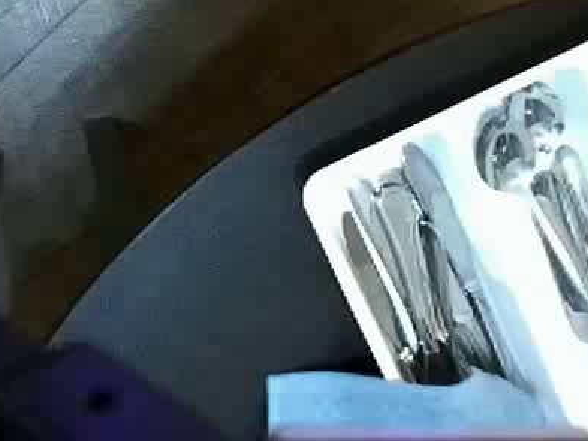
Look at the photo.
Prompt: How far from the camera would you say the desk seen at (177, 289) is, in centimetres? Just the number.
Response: 64.9

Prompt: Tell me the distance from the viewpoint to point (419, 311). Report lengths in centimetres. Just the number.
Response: 65.6

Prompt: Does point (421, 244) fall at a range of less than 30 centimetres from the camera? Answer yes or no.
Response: No

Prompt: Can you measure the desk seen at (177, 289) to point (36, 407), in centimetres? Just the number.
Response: 56.0

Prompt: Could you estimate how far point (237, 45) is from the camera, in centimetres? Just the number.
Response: 124.7

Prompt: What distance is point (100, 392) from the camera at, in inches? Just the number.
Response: 3.8

